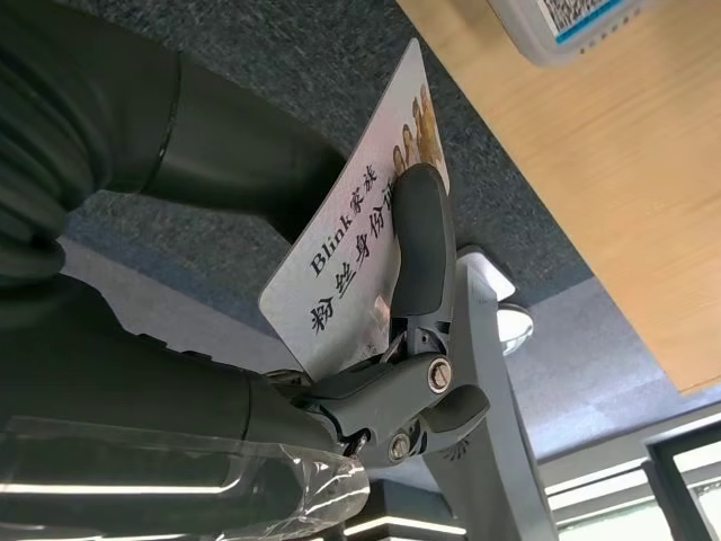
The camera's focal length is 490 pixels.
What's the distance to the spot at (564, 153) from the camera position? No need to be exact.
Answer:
23 cm.
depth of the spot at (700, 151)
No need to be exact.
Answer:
24 cm.
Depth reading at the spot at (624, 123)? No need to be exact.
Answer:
22 cm.
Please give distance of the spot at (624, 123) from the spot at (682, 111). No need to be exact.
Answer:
3 cm.
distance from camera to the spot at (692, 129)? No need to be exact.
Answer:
23 cm.
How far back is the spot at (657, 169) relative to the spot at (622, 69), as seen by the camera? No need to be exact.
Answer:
4 cm.
